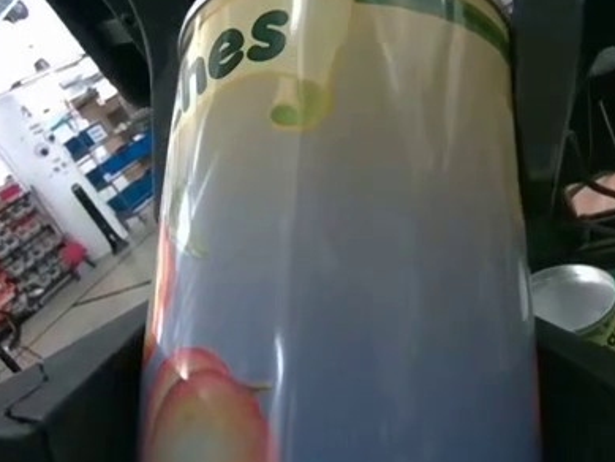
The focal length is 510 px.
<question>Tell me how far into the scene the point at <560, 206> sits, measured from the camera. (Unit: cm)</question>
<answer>About 48.6 cm from the camera.</answer>
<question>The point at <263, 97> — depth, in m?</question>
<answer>Close to 0.076 m.</answer>
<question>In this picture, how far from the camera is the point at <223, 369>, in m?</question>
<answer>Approximately 0.067 m.</answer>
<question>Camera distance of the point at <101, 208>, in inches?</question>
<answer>I'd say 212.5 in.</answer>
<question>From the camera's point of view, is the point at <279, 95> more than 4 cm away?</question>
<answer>yes</answer>
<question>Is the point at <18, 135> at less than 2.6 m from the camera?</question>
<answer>no</answer>
